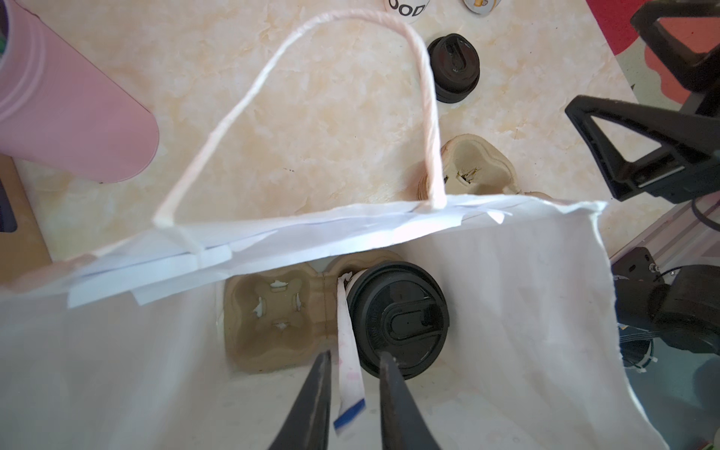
Are both of these false from the camera's view: 'the pulp carrier at (x=273, y=319) is right of the gripper' and 'the gripper is left of the pulp carrier at (x=273, y=319)'?
yes
If a grasp were aimed at the exact centre of this view, on which side of the gripper would the paper bag at (x=506, y=291) be, right or left?
right
Which way, left or right, should a helper shove the pulp carrier at (x=273, y=319), as seen by the camera, so the gap between it and the gripper shrinks?
right
